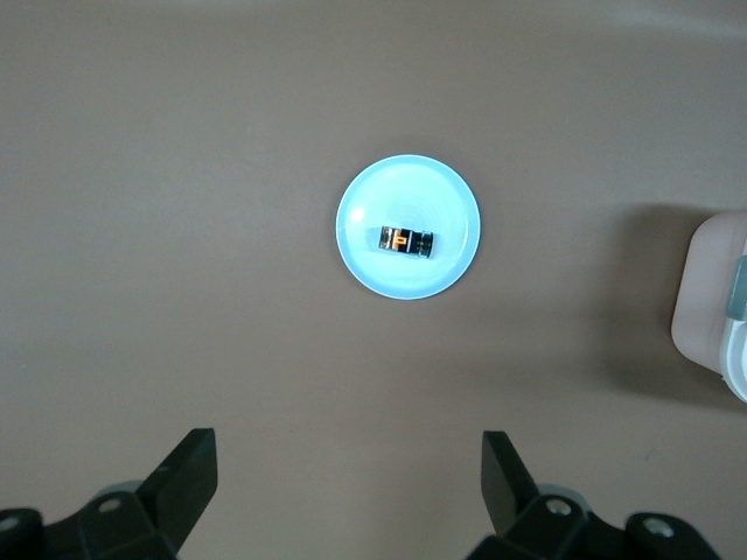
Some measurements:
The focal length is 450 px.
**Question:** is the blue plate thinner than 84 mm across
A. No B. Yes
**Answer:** A

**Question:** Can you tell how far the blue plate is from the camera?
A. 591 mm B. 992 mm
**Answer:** A

